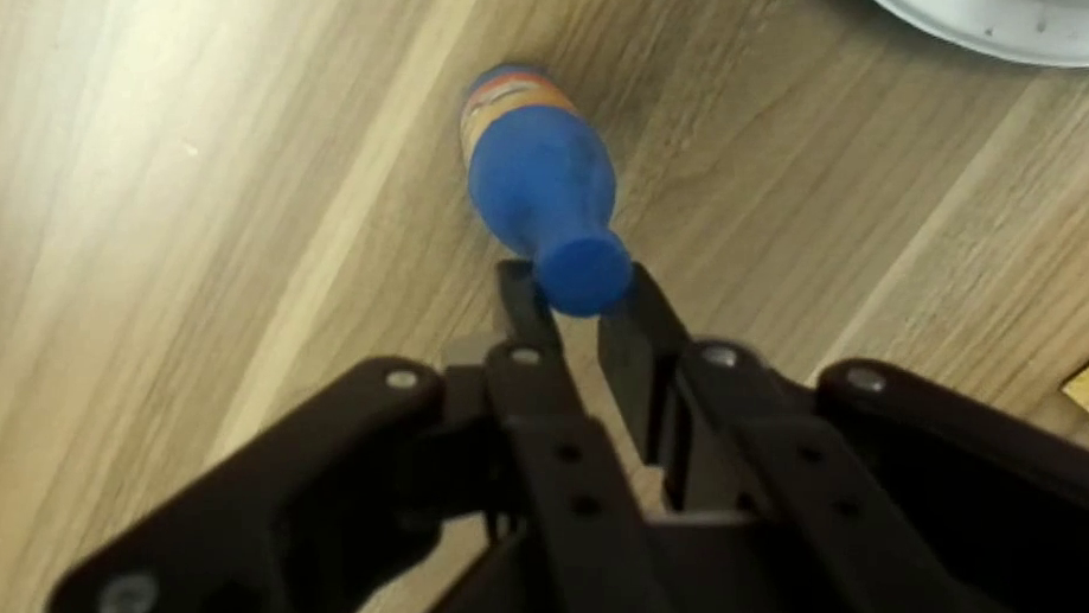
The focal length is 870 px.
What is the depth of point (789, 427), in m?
0.102
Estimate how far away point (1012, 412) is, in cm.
28.6
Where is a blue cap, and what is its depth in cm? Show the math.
Pixel: (582, 274)
Edge pixels: (539, 285), (631, 264)
Size in the image = √((631 − 539)² + (285 − 264)²) = 94 px
Real size ≈ 1.6 cm
Distance from the camera = focal length × real size ÷ size in the image = 870 × 1.6 ÷ 94 = 14.8 cm
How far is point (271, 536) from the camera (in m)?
0.090
